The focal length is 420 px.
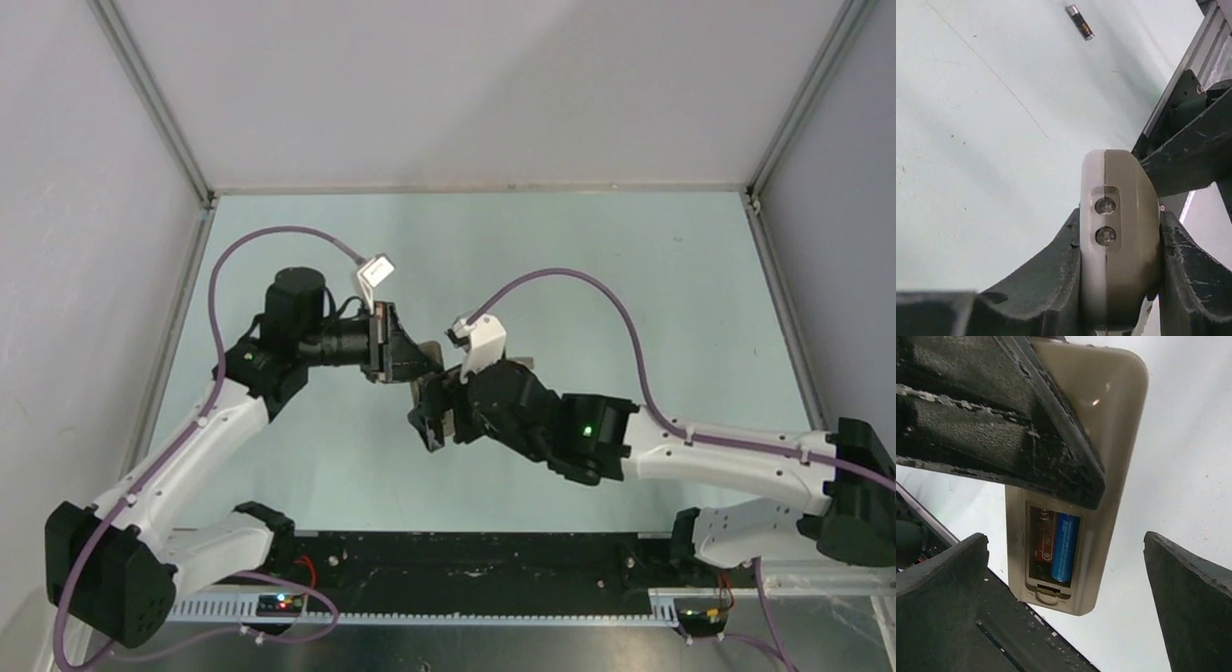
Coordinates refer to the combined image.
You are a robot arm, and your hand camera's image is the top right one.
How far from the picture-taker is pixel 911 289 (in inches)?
12.89

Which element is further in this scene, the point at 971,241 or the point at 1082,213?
the point at 971,241

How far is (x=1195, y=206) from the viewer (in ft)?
1.926

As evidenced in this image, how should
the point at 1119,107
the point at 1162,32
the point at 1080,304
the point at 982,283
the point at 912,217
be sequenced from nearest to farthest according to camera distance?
the point at 1080,304 → the point at 912,217 → the point at 982,283 → the point at 1119,107 → the point at 1162,32

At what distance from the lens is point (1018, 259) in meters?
0.390

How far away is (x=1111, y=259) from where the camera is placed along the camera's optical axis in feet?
0.324

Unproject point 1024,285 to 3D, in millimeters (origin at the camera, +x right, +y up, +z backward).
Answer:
(-8, -24, -86)

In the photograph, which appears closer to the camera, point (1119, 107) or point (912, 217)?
point (912, 217)

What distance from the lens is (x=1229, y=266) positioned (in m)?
0.627

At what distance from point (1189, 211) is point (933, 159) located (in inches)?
14.26

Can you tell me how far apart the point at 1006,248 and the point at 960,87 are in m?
0.146

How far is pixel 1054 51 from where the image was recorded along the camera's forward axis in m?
0.459

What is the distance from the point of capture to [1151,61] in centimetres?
57.5

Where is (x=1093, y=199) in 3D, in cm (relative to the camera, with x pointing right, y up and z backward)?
(0.8, -0.8, -10.9)

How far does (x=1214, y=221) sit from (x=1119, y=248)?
0.564 m

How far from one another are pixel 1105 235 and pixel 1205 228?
1.761 feet

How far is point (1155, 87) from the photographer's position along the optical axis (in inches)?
22.57
